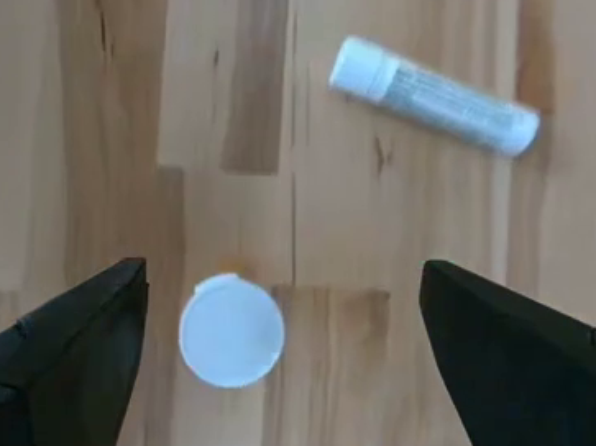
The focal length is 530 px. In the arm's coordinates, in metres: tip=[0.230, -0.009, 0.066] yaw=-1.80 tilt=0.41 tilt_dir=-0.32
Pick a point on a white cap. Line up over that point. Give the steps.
White cap: pixel (250, 318)
Going straight down, the gripper lands at: (267, 259)
Error right in the image: about -0.009 m
Error up in the image: about -0.011 m
Image right, in the arm's axes = (cos(yaw), sin(yaw)) = (cos(-1.80), sin(-1.80)) = (-0.227, -0.974)
Image up, in the arm's axes = (-sin(yaw), cos(yaw)) = (0.974, -0.227)
Move = error right * image right + error up * image up = -0.009 * (-0.227, -0.974) + (-0.011) * (0.974, -0.227) = (-0.009, 0.011) m
Goal = tip + move = (0.230, -0.009) + (-0.009, 0.011) = (0.221, 0.002) m
Distance to move = sqrt((-0.009)^2 + 0.011^2) = 0.014 m
Lined up before the move (within 0.02 m)? 0.014 < 0.02, so yes
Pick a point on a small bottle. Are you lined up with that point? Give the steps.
Small bottle: pixel (378, 76)
Going straight down, the gripper lands at: (267, 259)
Error right in the image: about 0.037 m
Error up in the image: about 0.063 m
Image right, in the arm's axes = (cos(yaw), sin(yaw)) = (cos(-1.80), sin(-1.80)) = (-0.227, -0.974)
Image up, in the arm's axes = (-sin(yaw), cos(yaw)) = (0.974, -0.227)
Move = error right * image right + error up * image up = 0.037 * (-0.227, -0.974) + 0.063 * (0.974, -0.227) = (0.053, -0.050) m
Goal = tip + move = (0.230, -0.009) + (0.053, -0.050) = (0.283, -0.059) m
Distance to move = sqrt(0.053^2 + (-0.050)^2) = 0.073 m
Lined up (within 0.02 m)? 0.073 >= 0.02, so no
